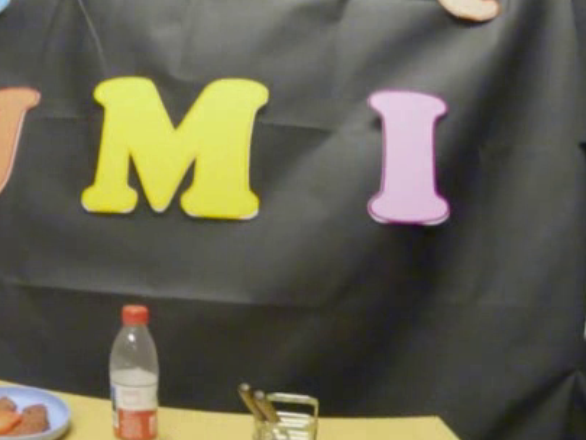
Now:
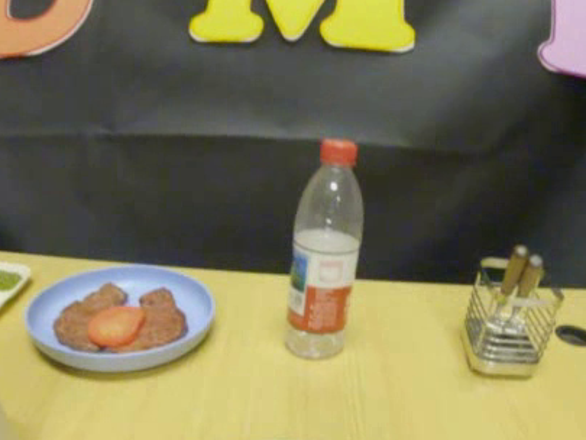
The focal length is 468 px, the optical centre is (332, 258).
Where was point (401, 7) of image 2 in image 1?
[247, 177]
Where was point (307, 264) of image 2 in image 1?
[115, 392]
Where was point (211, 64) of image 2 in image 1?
[99, 231]
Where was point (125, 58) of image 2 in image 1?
[35, 221]
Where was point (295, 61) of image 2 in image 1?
[162, 230]
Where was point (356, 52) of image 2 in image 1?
[210, 221]
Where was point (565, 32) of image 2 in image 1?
[394, 183]
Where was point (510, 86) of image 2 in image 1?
[343, 241]
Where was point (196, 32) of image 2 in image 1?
[86, 203]
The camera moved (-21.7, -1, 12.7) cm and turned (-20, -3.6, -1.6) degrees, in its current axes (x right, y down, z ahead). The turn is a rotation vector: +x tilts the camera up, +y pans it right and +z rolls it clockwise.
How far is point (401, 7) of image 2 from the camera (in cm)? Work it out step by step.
In image 1: (247, 177)
Lens distortion: too large to triangulate
Estimated depth ≈ 65.0 cm
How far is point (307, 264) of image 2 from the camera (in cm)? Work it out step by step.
In image 1: (115, 392)
Lens distortion: too large to triangulate
Estimated depth ≈ 44.2 cm
